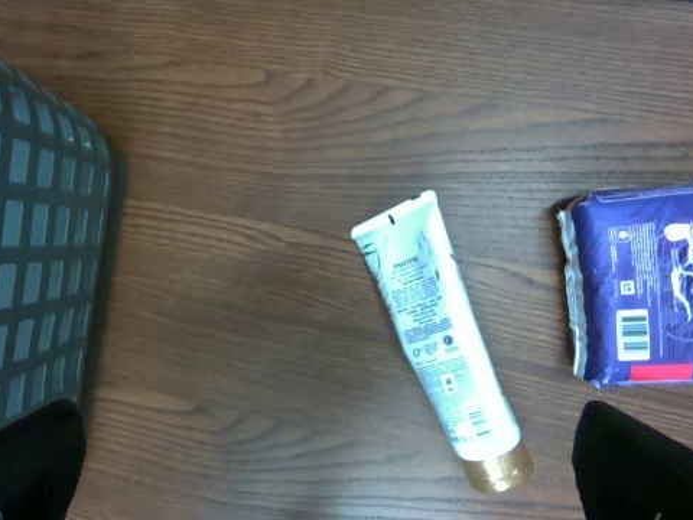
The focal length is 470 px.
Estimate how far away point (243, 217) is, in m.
0.392
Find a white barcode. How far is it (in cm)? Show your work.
Pixel: (631, 317)
Edges: (633, 309), (633, 360)
Apparent span = 360 − 309 = 51 px
Real span ≈ 3.3 cm
Distance from the camera = focal length × real span ÷ apparent span = 470 × 3.3 ÷ 51 = 30.4 cm
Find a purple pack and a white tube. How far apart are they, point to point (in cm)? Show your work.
Purple pack: pixel (673, 247), depth ≈ 29.0 cm
White tube: pixel (403, 243), depth ≈ 34.6 cm
Difference across the image ≈ 16.0 cm
Depth difference = 34.6 − 29.0 = 5.6 cm
Distance = √(difference across the image² + depth difference²) = √(16.0² + 5.6²) = 17.0 cm
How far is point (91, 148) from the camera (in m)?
0.337
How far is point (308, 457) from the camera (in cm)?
39.0
